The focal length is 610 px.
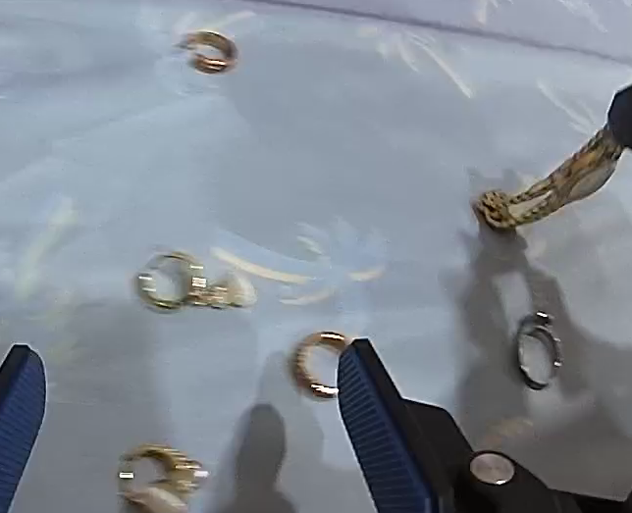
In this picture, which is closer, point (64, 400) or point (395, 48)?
point (64, 400)

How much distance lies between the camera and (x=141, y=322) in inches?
5.73

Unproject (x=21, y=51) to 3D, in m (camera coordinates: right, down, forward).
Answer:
(-0.094, -0.066, 0.171)

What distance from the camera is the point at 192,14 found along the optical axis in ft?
0.664

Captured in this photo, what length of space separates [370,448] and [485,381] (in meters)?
0.080

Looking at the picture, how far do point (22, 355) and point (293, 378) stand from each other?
71 millimetres

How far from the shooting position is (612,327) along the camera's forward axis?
204mm

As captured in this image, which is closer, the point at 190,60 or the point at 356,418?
the point at 356,418

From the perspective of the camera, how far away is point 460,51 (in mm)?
247

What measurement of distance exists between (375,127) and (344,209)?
39 millimetres

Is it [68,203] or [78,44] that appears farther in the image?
[78,44]

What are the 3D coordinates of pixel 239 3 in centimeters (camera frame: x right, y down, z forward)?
(-2.6, -9.5, 21.3)

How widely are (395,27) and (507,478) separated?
19.7 centimetres

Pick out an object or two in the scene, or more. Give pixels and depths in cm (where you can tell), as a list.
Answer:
- shell earring [158, 484]: 12.8 cm
- silver ring [538, 351]
- gold hoop [320, 363]
- watch [546, 189]: 18.8 cm
- small ring [209, 51]

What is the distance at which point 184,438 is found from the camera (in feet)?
0.445

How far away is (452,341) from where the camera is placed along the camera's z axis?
175mm

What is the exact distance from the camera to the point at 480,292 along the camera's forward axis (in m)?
0.188

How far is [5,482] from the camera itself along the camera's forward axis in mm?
86
